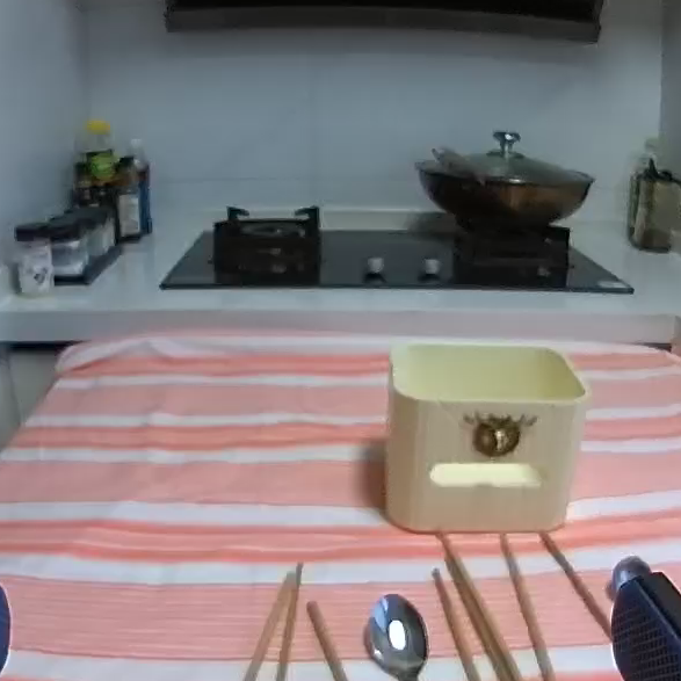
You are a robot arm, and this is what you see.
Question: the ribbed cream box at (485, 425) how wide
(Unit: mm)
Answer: roughly 158 millimeters

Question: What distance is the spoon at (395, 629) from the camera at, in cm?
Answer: Roughly 45.2 centimeters from the viewpoint.

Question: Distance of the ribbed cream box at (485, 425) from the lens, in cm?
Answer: Somewhere near 54.5 centimeters.

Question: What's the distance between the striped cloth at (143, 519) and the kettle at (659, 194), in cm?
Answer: Estimated: 124.3 centimeters.

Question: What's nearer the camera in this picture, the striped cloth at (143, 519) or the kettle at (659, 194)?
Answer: The striped cloth, I think.

